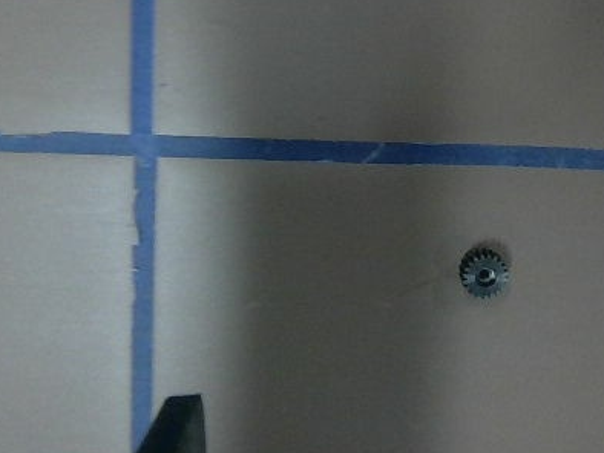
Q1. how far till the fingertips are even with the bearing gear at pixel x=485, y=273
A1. 17.2 cm

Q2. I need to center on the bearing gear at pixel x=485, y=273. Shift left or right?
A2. right

